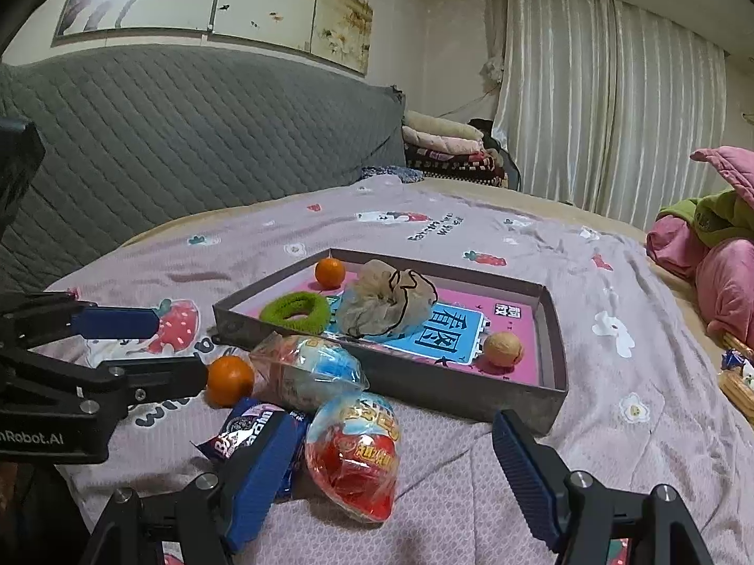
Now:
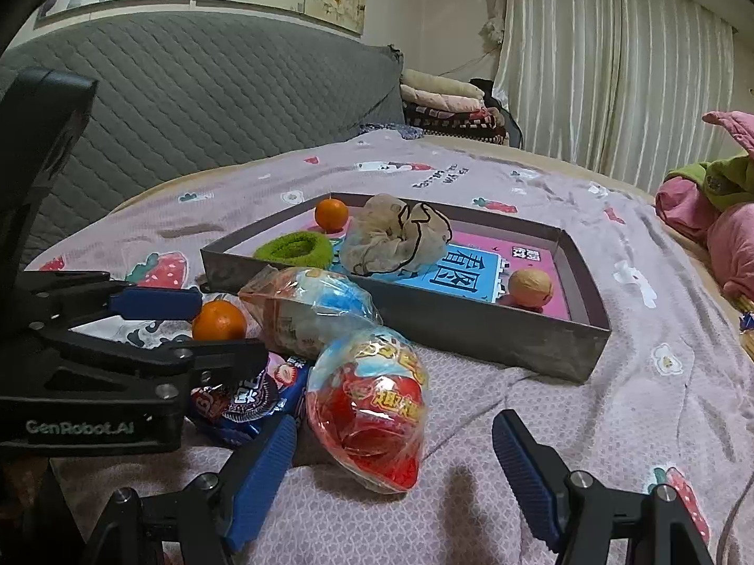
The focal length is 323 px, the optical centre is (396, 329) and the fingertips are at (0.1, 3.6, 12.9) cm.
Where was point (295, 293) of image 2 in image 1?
[297, 361]
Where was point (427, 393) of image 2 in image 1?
[402, 446]
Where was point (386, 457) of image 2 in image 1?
[366, 495]
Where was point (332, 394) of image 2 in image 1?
[325, 447]
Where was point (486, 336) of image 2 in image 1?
[458, 396]
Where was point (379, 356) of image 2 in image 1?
[361, 418]
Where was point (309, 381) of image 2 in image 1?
[307, 434]
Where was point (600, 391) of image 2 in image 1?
[557, 443]
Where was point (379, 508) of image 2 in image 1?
[361, 534]
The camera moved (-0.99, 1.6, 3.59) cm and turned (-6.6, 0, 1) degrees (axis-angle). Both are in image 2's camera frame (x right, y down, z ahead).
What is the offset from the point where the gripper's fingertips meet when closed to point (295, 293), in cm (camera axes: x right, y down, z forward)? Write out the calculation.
Match in image 1: (297, 361)
Lens distortion: too large to triangulate
Depth by eye ≈ 15.7 cm
Right of the camera ≈ -5.1 cm
Down from the camera ≈ -1.8 cm
From the fingertips = (right, down, depth) - fingertips = (-5.1, -1.8, 15.7) - (0.1, 3.6, 12.9) = (-5.2, -5.4, 2.8) cm
Between the fingers? no
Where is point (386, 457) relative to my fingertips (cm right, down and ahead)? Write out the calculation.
Match in image 1: (366, 495)
Lens distortion: too large to triangulate
Depth by eye ≈ 11.2 cm
Right of the camera ≈ -0.4 cm
Down from the camera ≈ 4.7 cm
From the fingertips = (right, down, depth) - fingertips = (-0.4, 4.7, 11.2) - (0.1, 3.6, 12.9) = (-0.5, 1.1, -1.7) cm
Between the fingers? yes
